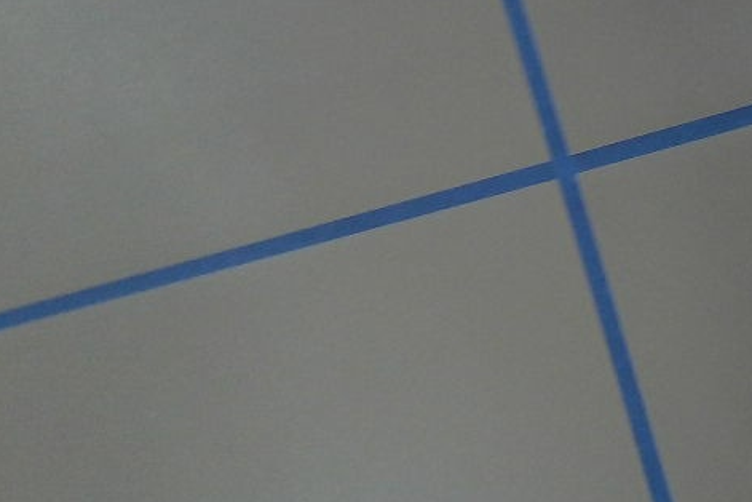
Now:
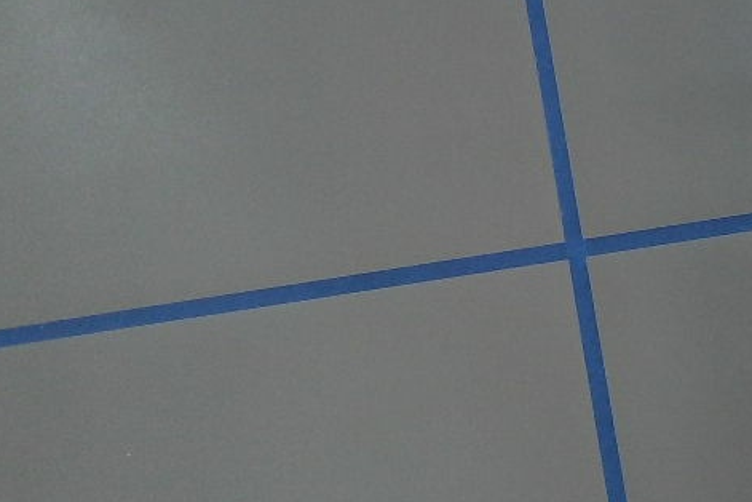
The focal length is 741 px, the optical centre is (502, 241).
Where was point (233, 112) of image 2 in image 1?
out of view
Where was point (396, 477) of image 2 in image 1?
[493, 348]
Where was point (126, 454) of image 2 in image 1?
[229, 329]
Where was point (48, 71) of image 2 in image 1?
out of view
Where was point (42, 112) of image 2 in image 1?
out of view
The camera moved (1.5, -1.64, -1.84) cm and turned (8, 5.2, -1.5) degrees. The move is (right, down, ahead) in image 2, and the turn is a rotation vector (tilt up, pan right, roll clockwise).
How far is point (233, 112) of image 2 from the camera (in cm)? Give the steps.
In image 1: out of view, so can't triangulate
Depth ≈ 43.5 cm
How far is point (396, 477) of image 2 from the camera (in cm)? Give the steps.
In image 1: (493, 348)
Lens distortion: small
Without the rotation = (493, 348) rotated by (-8, -5.2, 1.5) degrees = (420, 456)
Disparity in x = 420 - 396 = 24 px
Pixels from centre = 420 - 502 = -82 px
Depth = (focal length × move right - pixels from centre × move ahead) / disparity = (741 × 1.5 - (-82) × (-1.84)) / 24 = (1111.5 - 150.88) / 24 = 960.62 / 24 = 40.0 cm
